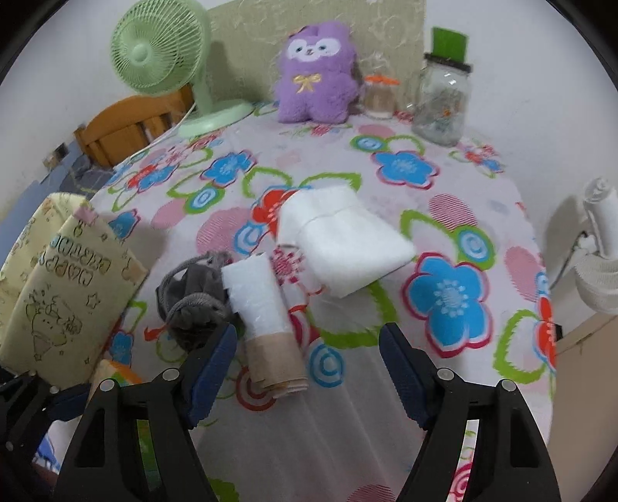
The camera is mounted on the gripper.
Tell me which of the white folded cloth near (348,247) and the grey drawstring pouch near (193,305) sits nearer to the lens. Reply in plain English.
The grey drawstring pouch is the nearer one.
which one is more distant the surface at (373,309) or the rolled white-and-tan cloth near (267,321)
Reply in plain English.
The surface at (373,309) is more distant.
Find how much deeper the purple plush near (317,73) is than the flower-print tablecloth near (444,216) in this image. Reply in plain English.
About 81 mm.
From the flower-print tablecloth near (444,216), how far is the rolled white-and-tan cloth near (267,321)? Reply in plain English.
Somewhere around 187 mm.
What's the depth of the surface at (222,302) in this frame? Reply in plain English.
It's roughly 140 mm from the lens.
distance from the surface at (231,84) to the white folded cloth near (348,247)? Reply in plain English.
Close to 555 mm.
